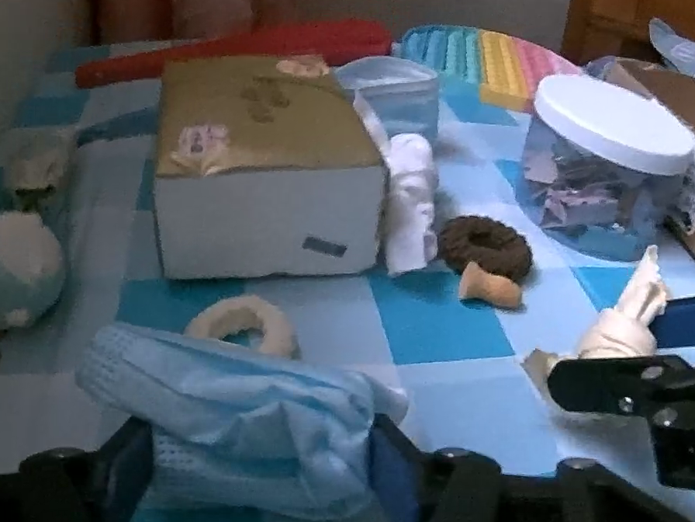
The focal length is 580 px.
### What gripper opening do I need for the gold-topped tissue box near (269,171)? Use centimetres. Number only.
9.4

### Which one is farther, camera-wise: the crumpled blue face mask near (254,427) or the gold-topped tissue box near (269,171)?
gold-topped tissue box

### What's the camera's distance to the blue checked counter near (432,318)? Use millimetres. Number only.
247

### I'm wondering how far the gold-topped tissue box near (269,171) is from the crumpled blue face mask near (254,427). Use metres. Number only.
0.117

